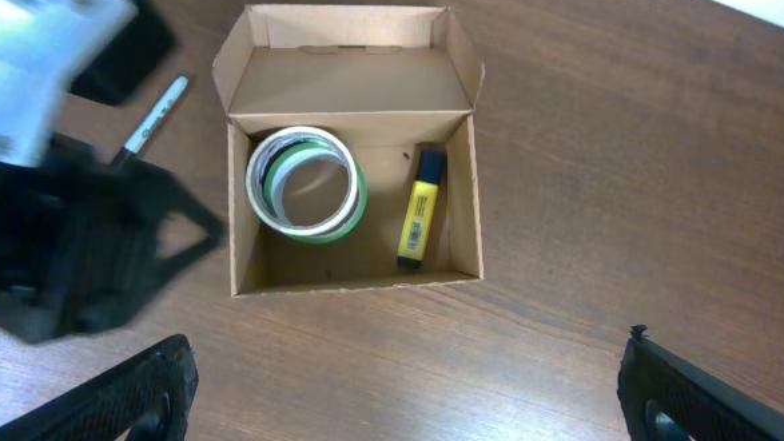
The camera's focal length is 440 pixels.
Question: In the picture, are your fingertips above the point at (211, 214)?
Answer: No

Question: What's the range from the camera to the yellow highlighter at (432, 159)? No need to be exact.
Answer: 434 mm

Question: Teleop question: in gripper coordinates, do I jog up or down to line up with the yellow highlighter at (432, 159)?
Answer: Down

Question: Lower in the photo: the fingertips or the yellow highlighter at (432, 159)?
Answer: The fingertips

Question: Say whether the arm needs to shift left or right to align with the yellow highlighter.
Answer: Right

